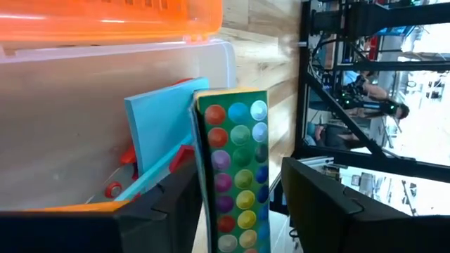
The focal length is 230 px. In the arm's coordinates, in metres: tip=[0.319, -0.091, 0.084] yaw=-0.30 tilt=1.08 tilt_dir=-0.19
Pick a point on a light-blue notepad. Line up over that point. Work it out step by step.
Light-blue notepad: pixel (162, 126)
Going straight down, the gripper lands at: (135, 144)
Error right in the picture ≈ 0.020 m
Error up in the picture ≈ 0.007 m
Picture right, in the arm's axes = (cos(yaw), sin(yaw)) = (cos(-0.30), sin(-0.30)) = (0.955, -0.296)
Picture up, in the arm's axes = (-sin(yaw), cos(yaw)) = (0.296, 0.955)
Move = error right × picture right + error up × picture up = 0.020 × (0.955, -0.296) + 0.007 × (0.296, 0.955) = (0.021, 0.001) m
New position = tip + move = (0.319, -0.091) + (0.021, 0.001) = (0.340, -0.090) m
Length of the move = √(0.021² + 0.001²) = 0.021 m
Already lined up (within 0.02 m)? 0.021 ≥ 0.02, so no
